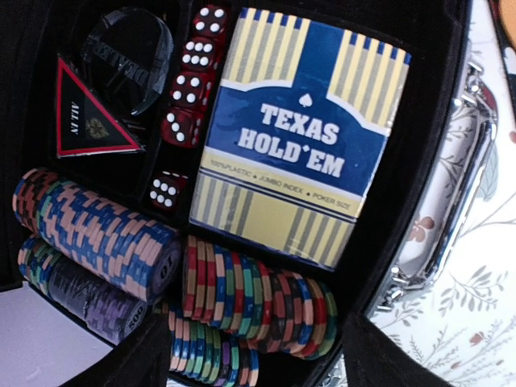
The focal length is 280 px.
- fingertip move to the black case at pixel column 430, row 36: 7 centimetres to the right, 11 centimetres up, 3 centimetres forward
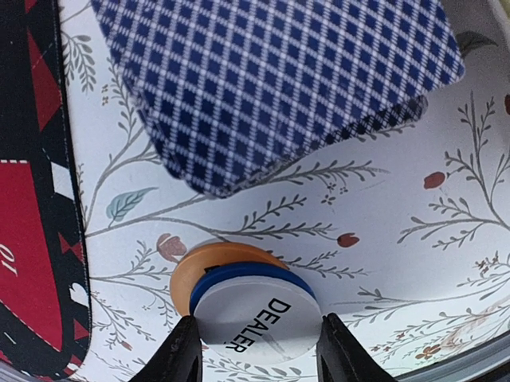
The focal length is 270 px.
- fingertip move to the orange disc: 2 centimetres to the left, 3 centimetres up, 1 centimetre forward
